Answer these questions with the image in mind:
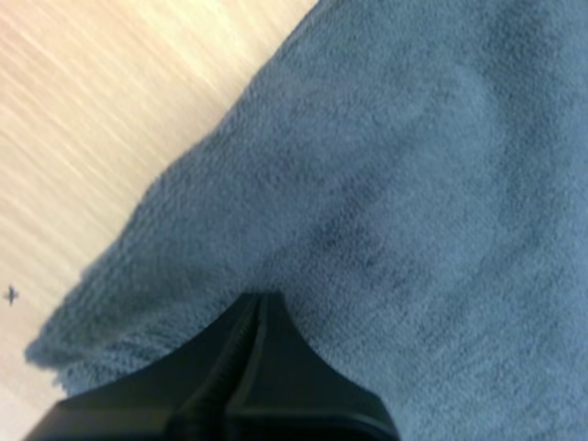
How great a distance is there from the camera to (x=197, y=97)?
0.406ft

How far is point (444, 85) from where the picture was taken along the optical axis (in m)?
0.136

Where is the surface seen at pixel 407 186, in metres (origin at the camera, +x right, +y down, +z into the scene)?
(0.040, -0.012, 0.134)

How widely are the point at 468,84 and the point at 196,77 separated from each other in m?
0.102

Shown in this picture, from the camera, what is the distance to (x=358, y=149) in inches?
5.05

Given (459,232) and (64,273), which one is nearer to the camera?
(64,273)

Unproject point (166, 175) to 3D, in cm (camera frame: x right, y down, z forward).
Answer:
(-4.5, -1.5, 11.9)

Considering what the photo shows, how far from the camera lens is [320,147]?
0.125 m

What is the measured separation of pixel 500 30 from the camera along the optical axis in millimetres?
139

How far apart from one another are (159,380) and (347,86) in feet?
0.358

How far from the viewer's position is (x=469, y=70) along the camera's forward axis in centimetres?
13.9

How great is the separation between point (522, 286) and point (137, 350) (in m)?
0.146

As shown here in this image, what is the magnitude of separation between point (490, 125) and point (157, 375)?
0.142 meters

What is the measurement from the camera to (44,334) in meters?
0.114

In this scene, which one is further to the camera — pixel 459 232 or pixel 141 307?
pixel 459 232

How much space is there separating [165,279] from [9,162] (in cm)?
6.2

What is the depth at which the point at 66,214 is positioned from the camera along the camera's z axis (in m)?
0.116

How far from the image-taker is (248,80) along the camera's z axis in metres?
0.127

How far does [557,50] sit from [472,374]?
0.132m

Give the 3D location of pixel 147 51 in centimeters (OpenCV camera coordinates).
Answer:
(-5.2, -5.7, 12.1)

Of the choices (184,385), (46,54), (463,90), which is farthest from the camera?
(463,90)

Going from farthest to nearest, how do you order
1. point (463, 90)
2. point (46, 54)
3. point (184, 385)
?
1. point (463, 90)
2. point (46, 54)
3. point (184, 385)

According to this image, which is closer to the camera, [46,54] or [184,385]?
[184,385]
